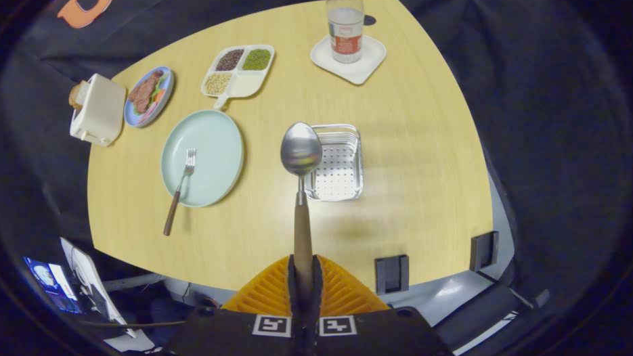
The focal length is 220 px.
Operator: Identify whichever of pixel 211,59 and pixel 422,226 lies farther from the camera. Use a full sentence.
Robot: Checking pixel 211,59 against pixel 422,226, the farther from the camera turns out to be pixel 211,59.
Operator: Point to the counter.
Robot: 415,220
Operator: Depth reading at pixel 356,179? Roughly is fine. Use a full sentence.
Robot: The z-distance from the camera to pixel 356,179 is 341 millimetres.
